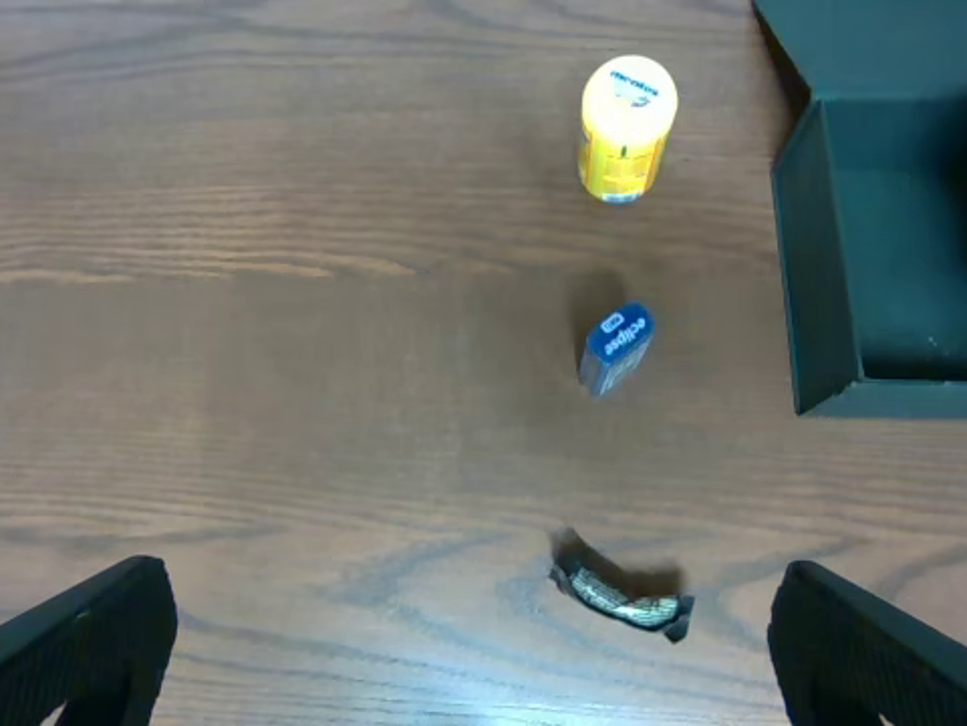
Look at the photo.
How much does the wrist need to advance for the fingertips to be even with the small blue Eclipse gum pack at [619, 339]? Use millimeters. Approximately 260 millimeters.
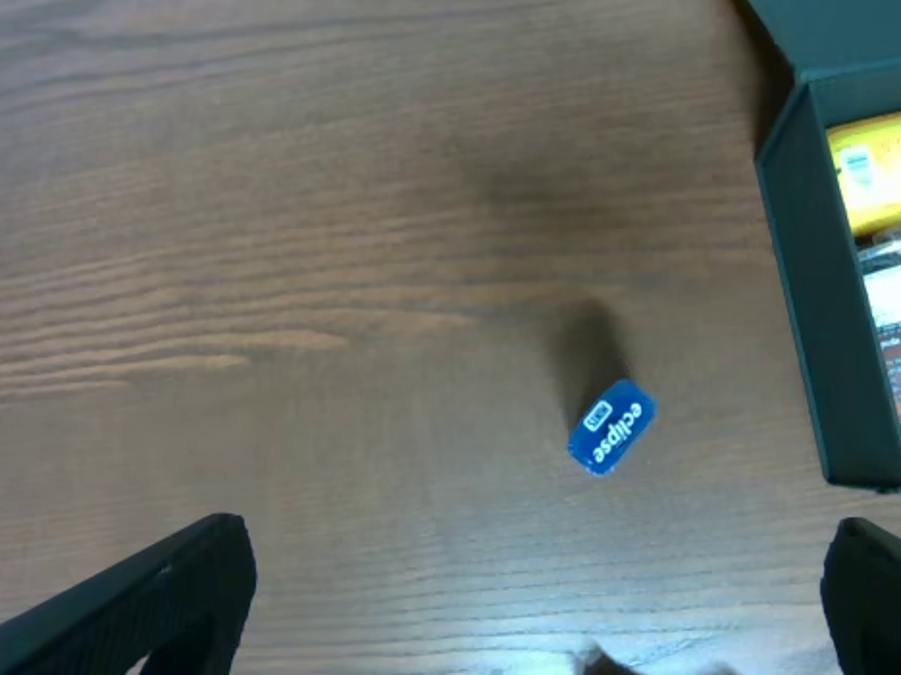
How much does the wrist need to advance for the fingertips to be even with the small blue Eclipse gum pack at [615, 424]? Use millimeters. Approximately 141 millimeters.
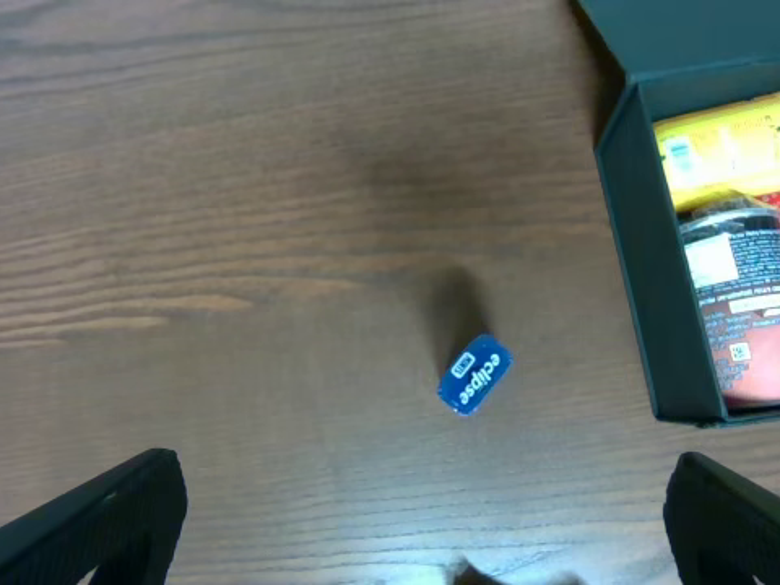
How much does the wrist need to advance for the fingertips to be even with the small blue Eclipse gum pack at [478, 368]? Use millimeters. Approximately 144 millimeters.
